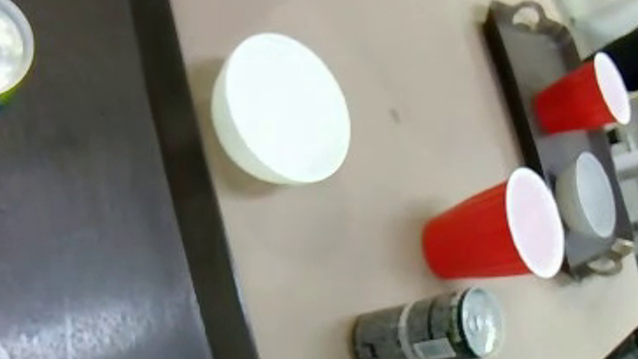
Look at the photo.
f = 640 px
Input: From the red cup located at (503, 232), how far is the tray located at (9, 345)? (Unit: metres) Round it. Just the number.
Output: 0.39
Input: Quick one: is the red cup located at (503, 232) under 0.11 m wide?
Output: yes
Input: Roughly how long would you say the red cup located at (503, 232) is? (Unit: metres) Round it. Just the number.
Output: 0.13
